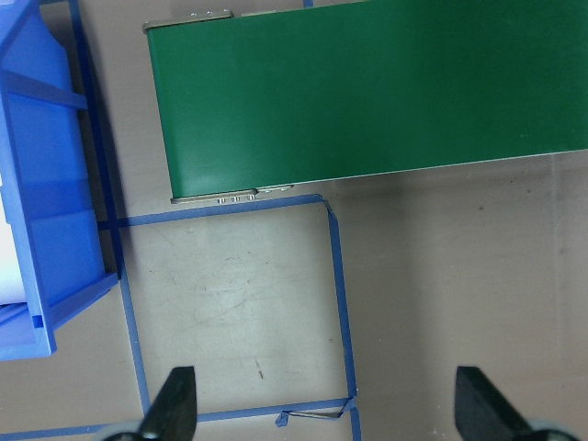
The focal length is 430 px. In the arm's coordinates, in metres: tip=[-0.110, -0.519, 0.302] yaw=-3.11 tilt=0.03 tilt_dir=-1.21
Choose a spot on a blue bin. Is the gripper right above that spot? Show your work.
Blue bin: pixel (53, 276)
Going straight down, the gripper lands at: (312, 249)
Offset right in the picture ~ -0.227 m
Offset up in the picture ~ -0.002 m
Picture right, in the arm's axes = (cos(yaw), sin(yaw)) = (cos(-3.11), sin(-3.11)) = (-1.000, -0.032)
Picture up, in the arm's axes = (-sin(yaw), cos(yaw)) = (0.032, -1.000)
Move = offset right * picture right + offset up * picture up = -0.227 * (-1.000, -0.032) + (-0.002) * (0.032, -1.000) = (0.227, 0.009) m
Target = tip + move = (-0.110, -0.519) + (0.227, 0.009) = (0.117, -0.510) m
Length of the move = sqrt(0.227**2 + 0.009**2) = 0.227 m
Lined up (within 0.02 m)? 0.227 >= 0.02, so no
